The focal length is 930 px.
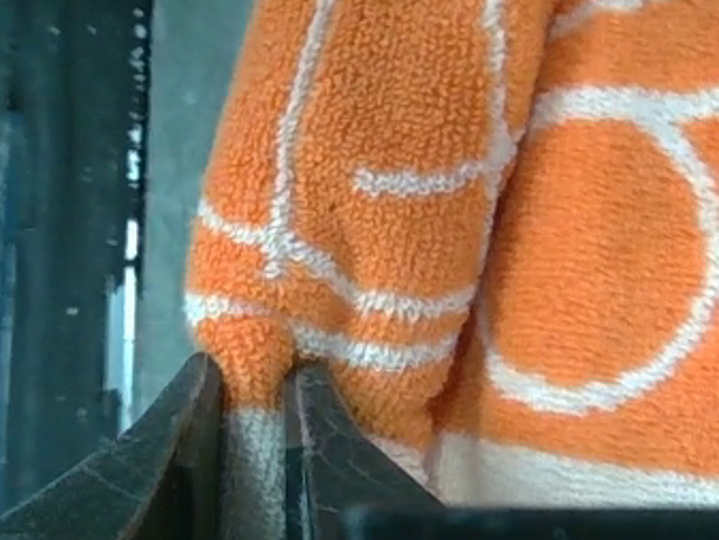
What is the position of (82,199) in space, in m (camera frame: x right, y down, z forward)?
(-0.084, -0.021, 0.272)

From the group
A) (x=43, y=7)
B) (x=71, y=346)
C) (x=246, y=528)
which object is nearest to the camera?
(x=246, y=528)

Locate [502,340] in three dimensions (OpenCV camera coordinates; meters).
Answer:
(0.023, 0.012, 0.155)

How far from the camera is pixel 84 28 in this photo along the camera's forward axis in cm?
28.2

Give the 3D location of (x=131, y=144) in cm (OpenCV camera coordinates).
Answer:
(-6.6, -3.6, 26.4)

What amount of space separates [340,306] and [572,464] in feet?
0.14

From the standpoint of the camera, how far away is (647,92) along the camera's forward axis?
0.15m

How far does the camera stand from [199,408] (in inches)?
4.54

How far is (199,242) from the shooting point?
0.14m

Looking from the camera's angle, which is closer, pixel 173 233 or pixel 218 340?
pixel 218 340

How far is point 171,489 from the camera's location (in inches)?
3.54

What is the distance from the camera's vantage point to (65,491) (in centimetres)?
8.7

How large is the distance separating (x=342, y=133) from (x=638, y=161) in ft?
0.15

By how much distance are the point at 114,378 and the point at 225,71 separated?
9.0 cm

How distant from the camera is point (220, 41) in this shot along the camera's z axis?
247 mm

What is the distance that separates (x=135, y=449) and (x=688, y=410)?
8.2 cm

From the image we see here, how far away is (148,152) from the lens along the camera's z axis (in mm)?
261

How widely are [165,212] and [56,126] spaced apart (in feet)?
0.20

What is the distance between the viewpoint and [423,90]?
14.2cm

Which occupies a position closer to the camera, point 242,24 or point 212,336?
point 212,336

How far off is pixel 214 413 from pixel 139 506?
39 millimetres

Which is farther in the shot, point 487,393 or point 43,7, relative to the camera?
point 43,7

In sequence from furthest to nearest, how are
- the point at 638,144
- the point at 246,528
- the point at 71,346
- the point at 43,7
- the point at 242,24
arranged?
the point at 43,7, the point at 71,346, the point at 242,24, the point at 638,144, the point at 246,528
